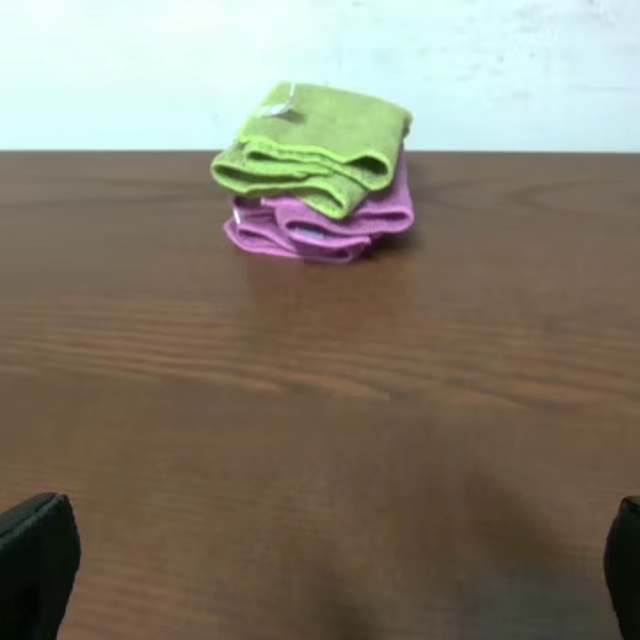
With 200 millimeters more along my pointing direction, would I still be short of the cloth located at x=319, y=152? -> yes
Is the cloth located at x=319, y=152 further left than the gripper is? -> yes
